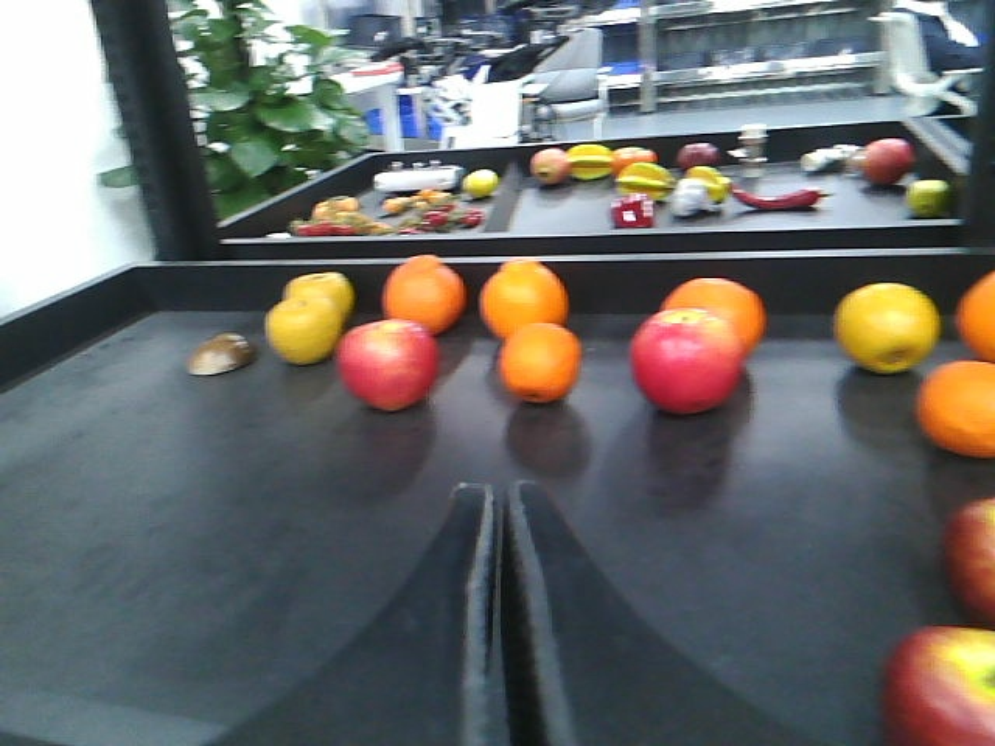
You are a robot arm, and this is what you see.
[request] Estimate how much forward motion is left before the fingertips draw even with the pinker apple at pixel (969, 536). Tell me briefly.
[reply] Around 9.6in forward.
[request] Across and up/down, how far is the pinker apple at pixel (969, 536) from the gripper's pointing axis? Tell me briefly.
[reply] Move the gripper 10.0in to the right and 6.7in down.
